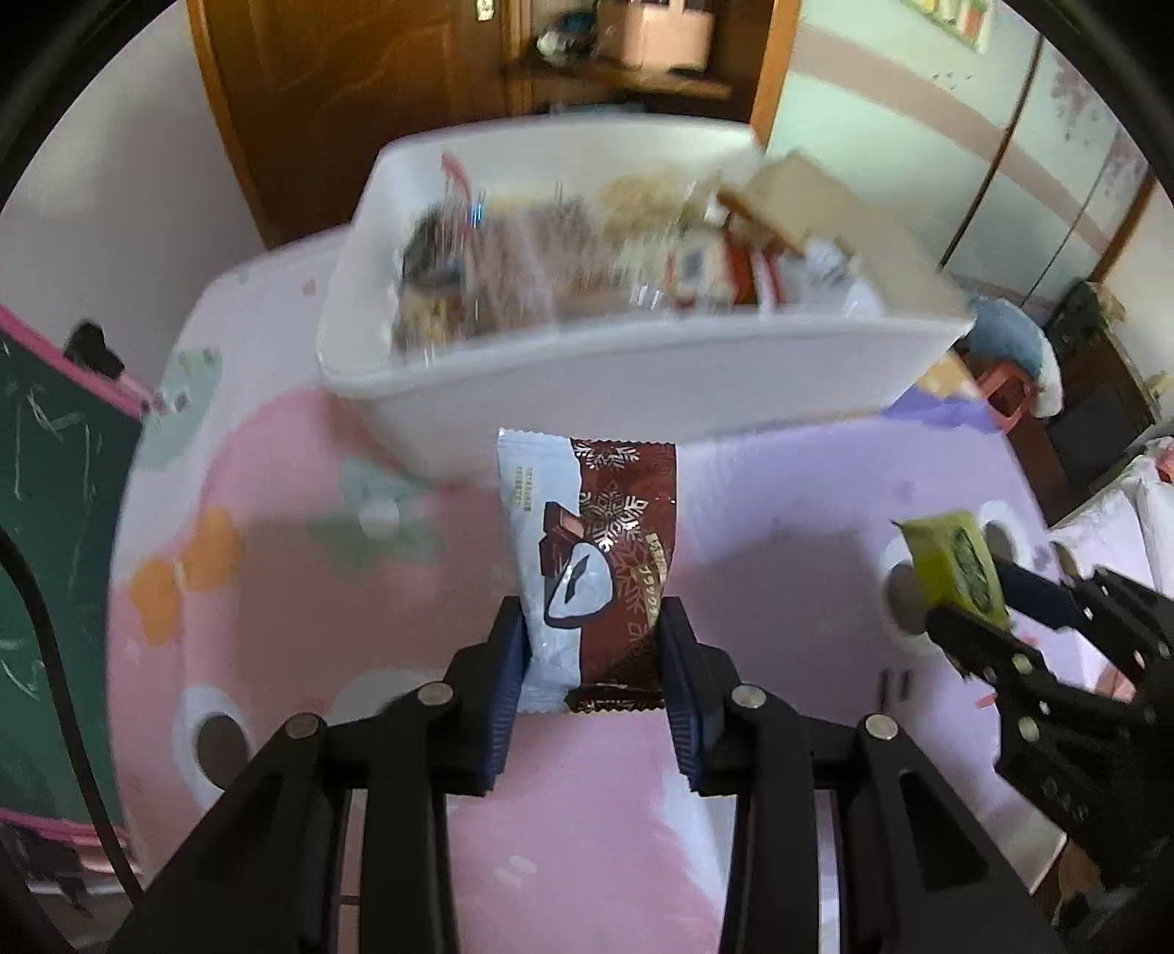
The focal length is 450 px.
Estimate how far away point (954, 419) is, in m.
0.240
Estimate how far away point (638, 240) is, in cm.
23.0
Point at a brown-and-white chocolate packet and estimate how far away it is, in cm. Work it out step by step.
Pixel: (588, 508)
Endpoints: (518, 570), (668, 570)
Apparent size = 668 - 518 = 150 px
Actual size: about 3.9 cm
Distance = focal length * actual size / apparent size = 450 * 3.9 / 150 = 11.7 cm
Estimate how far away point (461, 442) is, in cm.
16.9
